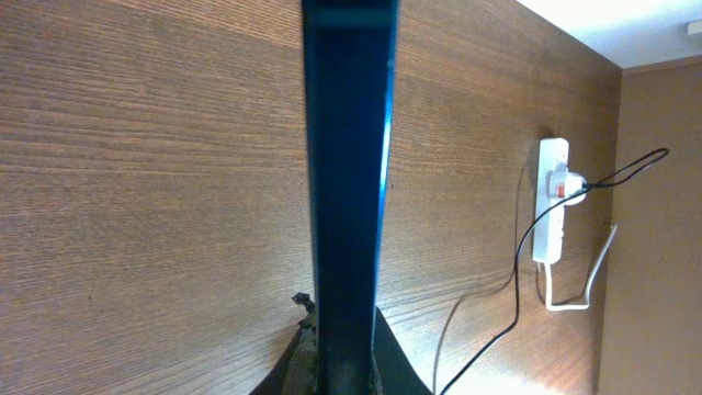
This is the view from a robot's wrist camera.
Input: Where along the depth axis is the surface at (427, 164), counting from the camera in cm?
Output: 41.3
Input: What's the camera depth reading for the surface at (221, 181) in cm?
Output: 26.7
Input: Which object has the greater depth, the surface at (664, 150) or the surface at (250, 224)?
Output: surface at (664, 150)
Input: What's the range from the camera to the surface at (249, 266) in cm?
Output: 28.5
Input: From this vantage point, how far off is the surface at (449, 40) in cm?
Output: 42.5
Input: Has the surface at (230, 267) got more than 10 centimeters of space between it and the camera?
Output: Yes
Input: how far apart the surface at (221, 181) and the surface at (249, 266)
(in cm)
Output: 7.1
